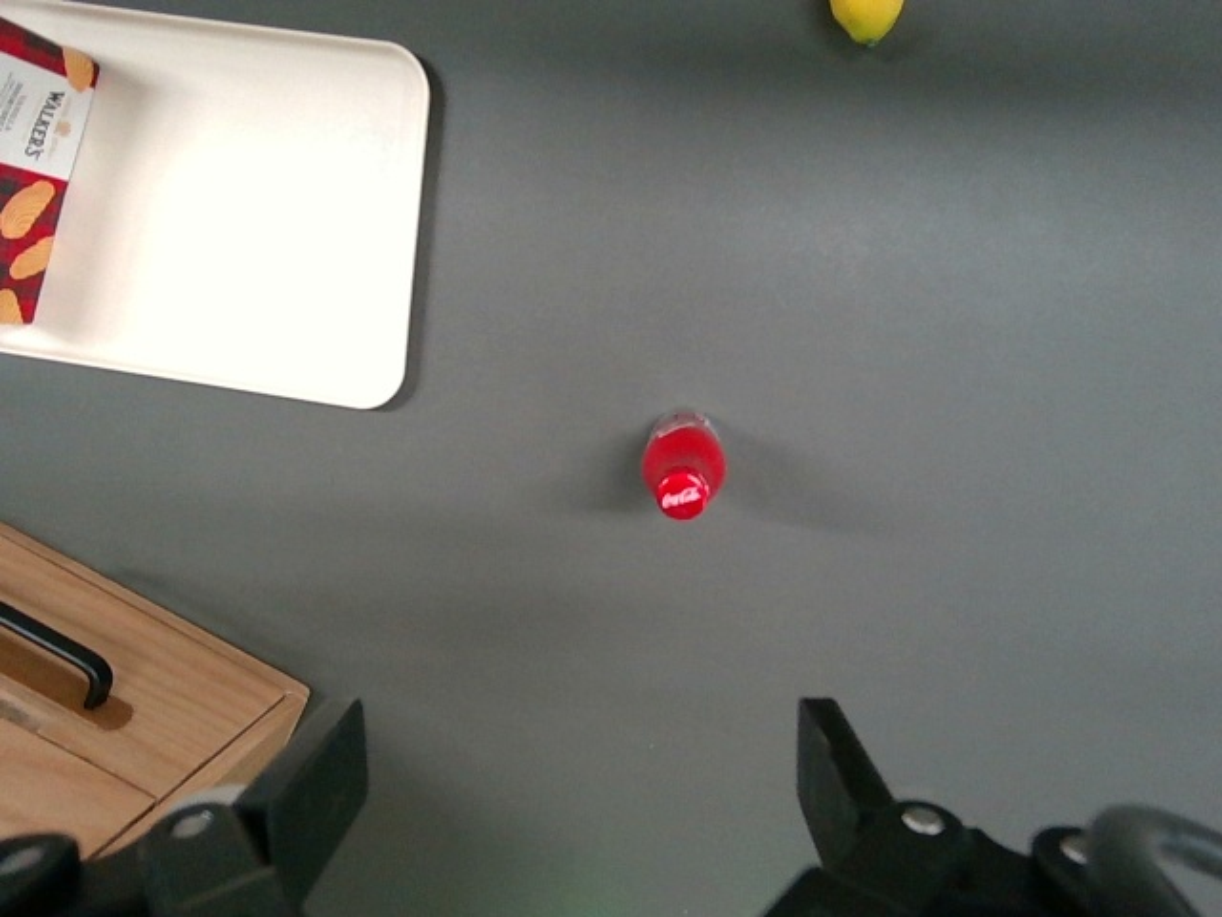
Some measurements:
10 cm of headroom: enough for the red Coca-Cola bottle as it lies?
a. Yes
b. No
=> b. No
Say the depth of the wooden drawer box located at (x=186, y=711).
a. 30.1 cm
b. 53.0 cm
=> b. 53.0 cm
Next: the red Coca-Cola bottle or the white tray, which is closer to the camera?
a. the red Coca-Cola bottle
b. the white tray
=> a. the red Coca-Cola bottle
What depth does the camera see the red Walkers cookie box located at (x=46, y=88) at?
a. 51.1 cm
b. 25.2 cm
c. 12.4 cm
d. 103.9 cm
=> a. 51.1 cm
